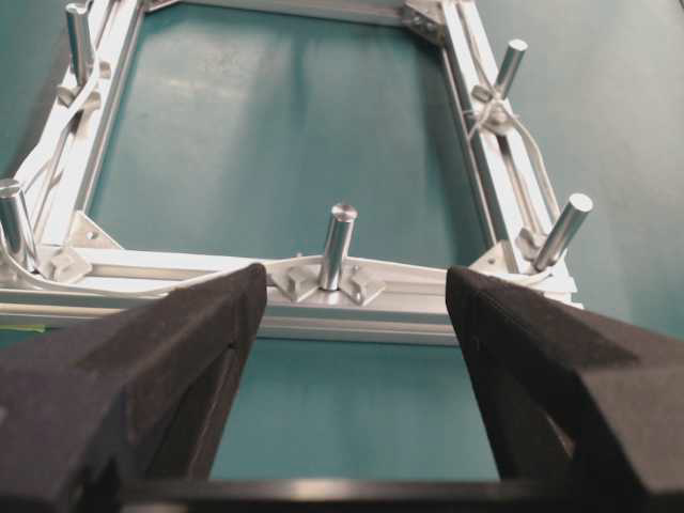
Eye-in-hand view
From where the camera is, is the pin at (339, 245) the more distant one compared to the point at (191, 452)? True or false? true
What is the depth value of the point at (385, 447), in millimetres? About 329mm from the camera.
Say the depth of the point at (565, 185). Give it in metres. Roughly 0.485m.
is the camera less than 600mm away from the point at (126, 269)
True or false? true
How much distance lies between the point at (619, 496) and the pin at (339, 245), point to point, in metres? I'd say 0.250m.
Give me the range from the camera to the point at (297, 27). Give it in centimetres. It's 57.6cm away.
